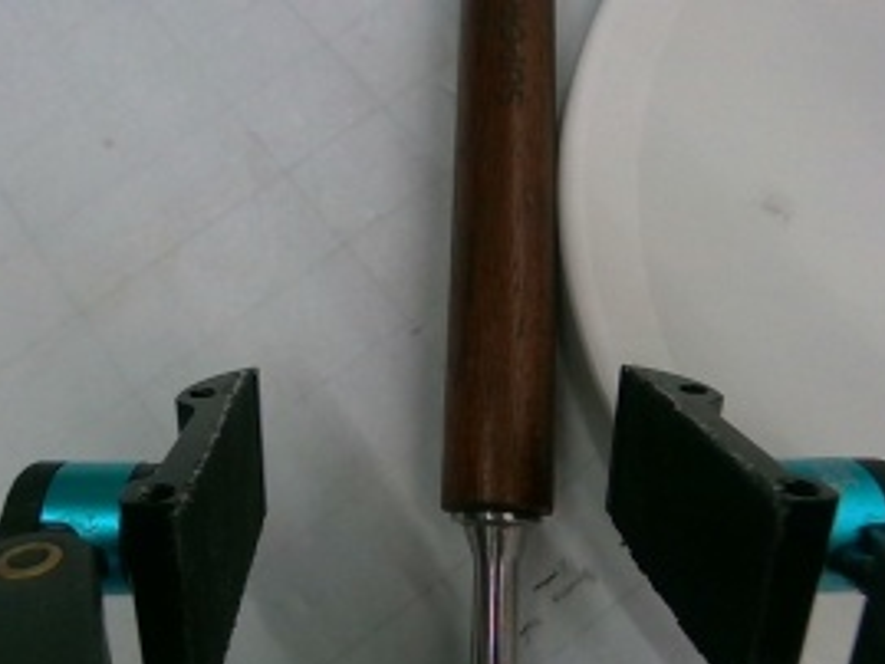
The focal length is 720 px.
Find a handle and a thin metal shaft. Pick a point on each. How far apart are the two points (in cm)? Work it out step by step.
Handle: pixel (498, 419), depth ≈ 10.6 cm
Thin metal shaft: pixel (495, 530), depth ≈ 10.5 cm
Offset across the image ≈ 1.6 cm
Depth offset = 10.6 - 10.5 = 0.1 cm
Straight-line distance = √(offset across the image² + depth offset²) = √(1.6² + 0.1²) = 1.6 cm
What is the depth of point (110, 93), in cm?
14.8
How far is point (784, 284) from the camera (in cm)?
11.1
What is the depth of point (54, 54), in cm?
15.2
